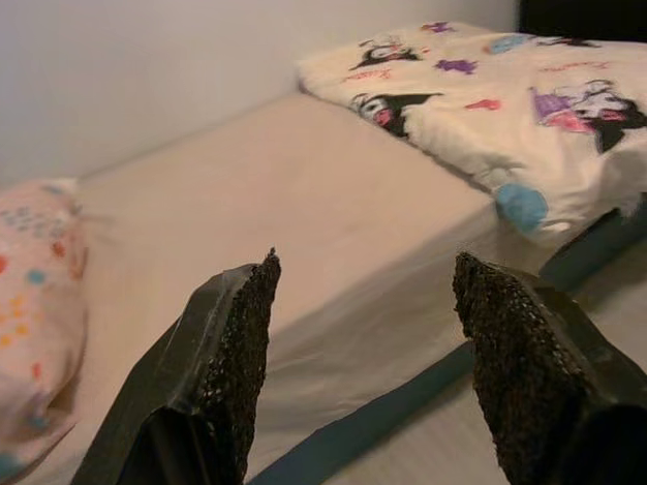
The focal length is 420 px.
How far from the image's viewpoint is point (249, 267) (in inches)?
3.65

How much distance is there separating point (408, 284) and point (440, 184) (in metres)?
0.21

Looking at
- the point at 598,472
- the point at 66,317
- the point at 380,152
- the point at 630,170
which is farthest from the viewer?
the point at 380,152

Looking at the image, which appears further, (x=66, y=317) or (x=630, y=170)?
(x=630, y=170)

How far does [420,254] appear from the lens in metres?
0.70

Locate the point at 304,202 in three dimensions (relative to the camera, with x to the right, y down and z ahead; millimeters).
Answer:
(-38, -80, 841)

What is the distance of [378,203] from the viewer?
2.604ft

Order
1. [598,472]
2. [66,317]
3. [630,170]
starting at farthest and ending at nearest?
1. [630,170]
2. [66,317]
3. [598,472]

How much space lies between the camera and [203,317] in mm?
74

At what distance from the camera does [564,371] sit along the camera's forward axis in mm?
64

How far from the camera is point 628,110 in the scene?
2.564ft

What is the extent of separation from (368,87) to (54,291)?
86.2cm

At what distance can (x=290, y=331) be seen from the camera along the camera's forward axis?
0.62m

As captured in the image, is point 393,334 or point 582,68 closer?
point 393,334

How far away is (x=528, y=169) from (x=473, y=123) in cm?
17.2

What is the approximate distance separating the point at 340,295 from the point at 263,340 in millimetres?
560

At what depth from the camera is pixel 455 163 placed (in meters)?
0.80

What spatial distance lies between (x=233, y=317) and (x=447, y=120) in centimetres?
84.9

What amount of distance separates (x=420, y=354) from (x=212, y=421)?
763 millimetres

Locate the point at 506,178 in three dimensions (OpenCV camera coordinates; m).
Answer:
(0.307, -0.107, 0.704)

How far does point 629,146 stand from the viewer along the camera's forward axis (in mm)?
714

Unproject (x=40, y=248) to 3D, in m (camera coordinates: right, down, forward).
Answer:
(-0.454, 0.010, 0.675)

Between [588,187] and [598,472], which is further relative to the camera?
[588,187]
